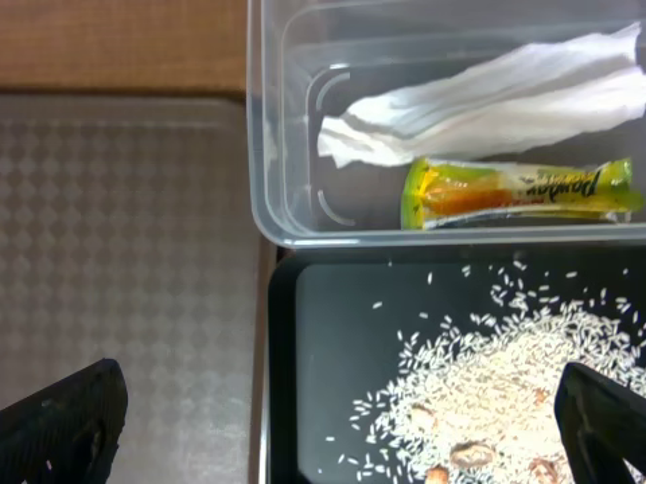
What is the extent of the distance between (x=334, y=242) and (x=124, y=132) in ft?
0.654

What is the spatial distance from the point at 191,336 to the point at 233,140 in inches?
5.34

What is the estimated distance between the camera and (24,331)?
0.309 metres

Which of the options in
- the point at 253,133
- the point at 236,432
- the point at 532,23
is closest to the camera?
the point at 253,133

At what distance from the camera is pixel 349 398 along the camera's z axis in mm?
285

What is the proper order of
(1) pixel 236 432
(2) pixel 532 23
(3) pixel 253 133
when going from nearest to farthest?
(3) pixel 253 133, (2) pixel 532 23, (1) pixel 236 432

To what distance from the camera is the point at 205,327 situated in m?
0.296

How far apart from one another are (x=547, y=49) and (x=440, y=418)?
0.238 metres

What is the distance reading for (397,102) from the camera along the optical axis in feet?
0.889

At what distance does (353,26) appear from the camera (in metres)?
0.245

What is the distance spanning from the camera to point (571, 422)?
89 mm

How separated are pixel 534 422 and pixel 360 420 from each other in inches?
4.33

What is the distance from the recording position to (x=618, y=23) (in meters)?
0.249

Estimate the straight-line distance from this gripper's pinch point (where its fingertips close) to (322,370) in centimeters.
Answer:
19.9

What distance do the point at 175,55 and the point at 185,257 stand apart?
141 mm

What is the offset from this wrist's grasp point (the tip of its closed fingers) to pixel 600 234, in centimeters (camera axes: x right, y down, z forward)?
(11.3, -3.7, 8.2)

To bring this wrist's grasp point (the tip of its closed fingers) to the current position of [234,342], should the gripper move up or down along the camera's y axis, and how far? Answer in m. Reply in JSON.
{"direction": "down", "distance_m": 0.033}

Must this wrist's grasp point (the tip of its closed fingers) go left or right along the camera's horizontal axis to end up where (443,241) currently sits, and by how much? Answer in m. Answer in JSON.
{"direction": "right", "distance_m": 0.050}

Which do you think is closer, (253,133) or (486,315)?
(253,133)

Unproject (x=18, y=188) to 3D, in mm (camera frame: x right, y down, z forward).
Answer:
(-216, -38, 313)

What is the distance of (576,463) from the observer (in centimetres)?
8.6

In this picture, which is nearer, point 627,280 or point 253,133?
point 253,133

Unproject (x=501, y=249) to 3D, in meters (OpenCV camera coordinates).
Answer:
(0.114, 0.005, 0.275)

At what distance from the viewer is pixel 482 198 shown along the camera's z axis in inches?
10.20

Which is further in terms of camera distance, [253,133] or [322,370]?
[322,370]

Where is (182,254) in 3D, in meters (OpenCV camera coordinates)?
(-0.095, 0.009, 0.299)

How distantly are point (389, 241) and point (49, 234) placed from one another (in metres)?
0.252
